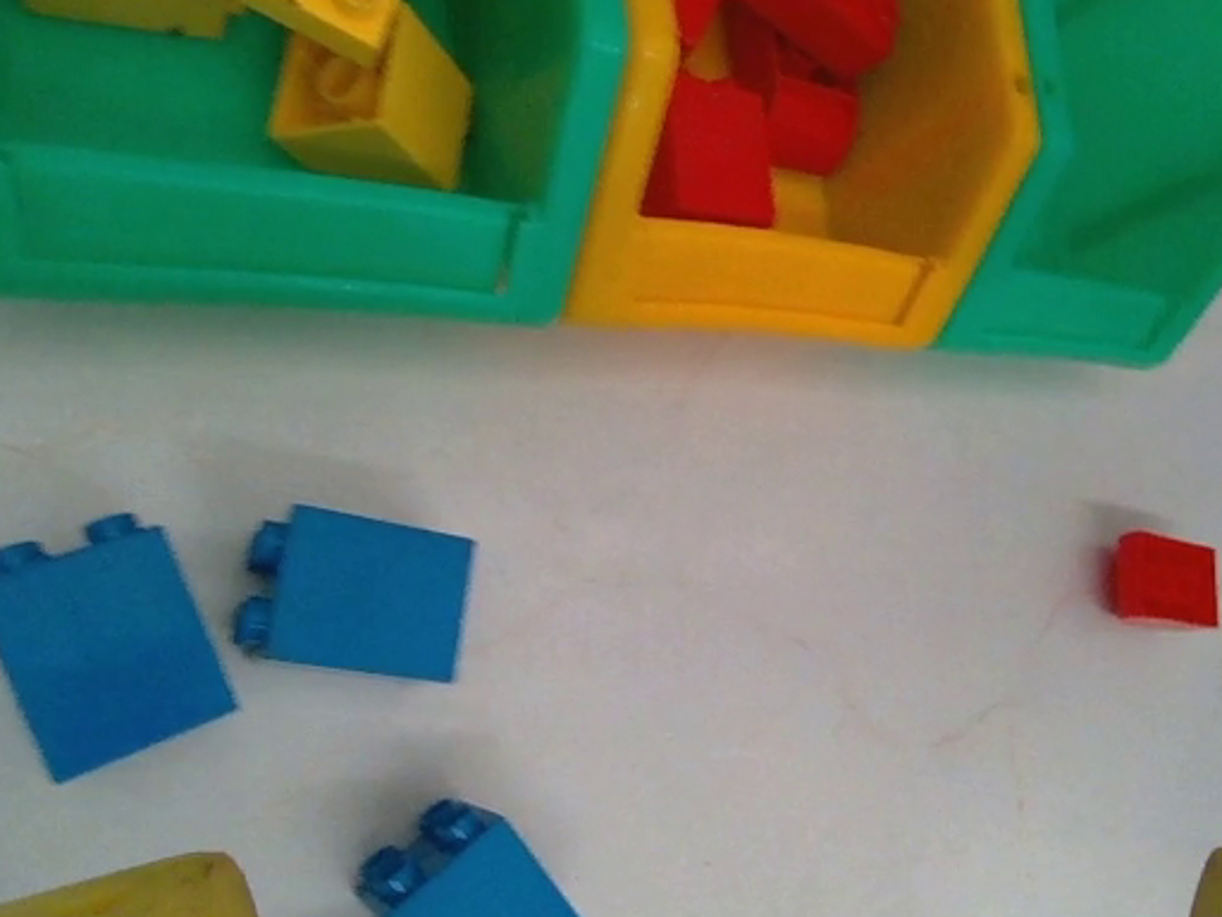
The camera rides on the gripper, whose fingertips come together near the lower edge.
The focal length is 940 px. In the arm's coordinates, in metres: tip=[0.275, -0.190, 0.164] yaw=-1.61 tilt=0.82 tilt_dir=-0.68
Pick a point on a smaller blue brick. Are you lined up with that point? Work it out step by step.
Smaller blue brick: at (366, 593)
Going straight down, the gripper lands at: (379, 800)
Gap right in the picture ≈ -0.012 m
Gap up in the picture ≈ 0.045 m
Picture right, in the arm's axes = (cos(yaw), sin(yaw)) = (cos(-1.61), sin(-1.61)) = (-0.039, -0.999)
Picture up, in the arm's axes = (-sin(yaw), cos(yaw)) = (0.999, -0.039)
Move = gap right × picture right + gap up × picture up = -0.012 × (-0.039, -0.999) + 0.045 × (0.999, -0.039) = (0.045, 0.010) m
New position = tip + move = (0.275, -0.190) + (0.045, 0.010) = (0.320, -0.180) m
Distance to move = √(0.045² + 0.010²) = 0.046 m
Lined up (within 0.02 m)? 0.046 ≥ 0.02, so no
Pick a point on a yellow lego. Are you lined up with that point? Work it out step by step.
Yellow lego: at (383, 122)
Going straight down, the gripper lands at: (379, 800)
Gap right in the picture ≈ -0.014 m
Gap up in the picture ≈ 0.149 m
Picture right, in the arm's axes = (cos(yaw), sin(yaw)) = (cos(-1.61), sin(-1.61)) = (-0.039, -0.999)
Picture up, in the arm's axes = (-sin(yaw), cos(yaw)) = (0.999, -0.039)
Move = gap right × picture right + gap up × picture up = -0.014 × (-0.039, -0.999) + 0.149 × (0.999, -0.039) = (0.149, 0.008) m
New position = tip + move = (0.275, -0.190) + (0.149, 0.008) = (0.424, -0.182) m
Distance to move = √(0.149² + 0.008²) = 0.149 m
Lined up (within 0.02 m)? 0.149 ≥ 0.02, so no
